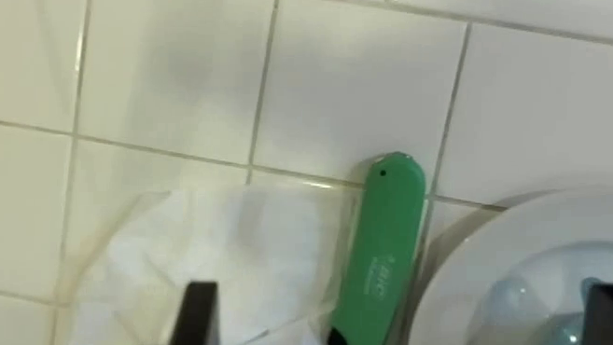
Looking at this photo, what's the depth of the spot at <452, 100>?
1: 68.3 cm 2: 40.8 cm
2
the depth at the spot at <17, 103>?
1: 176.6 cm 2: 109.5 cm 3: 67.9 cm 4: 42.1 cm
4
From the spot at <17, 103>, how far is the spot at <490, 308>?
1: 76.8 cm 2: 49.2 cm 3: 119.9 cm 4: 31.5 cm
4
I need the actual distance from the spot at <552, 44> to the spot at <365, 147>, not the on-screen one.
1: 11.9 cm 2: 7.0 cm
1
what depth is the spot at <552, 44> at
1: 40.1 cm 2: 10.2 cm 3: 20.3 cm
1
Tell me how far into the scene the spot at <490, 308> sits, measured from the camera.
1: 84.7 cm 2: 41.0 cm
2
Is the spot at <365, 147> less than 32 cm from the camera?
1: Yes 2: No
2
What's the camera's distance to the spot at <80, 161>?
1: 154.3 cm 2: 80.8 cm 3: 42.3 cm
3
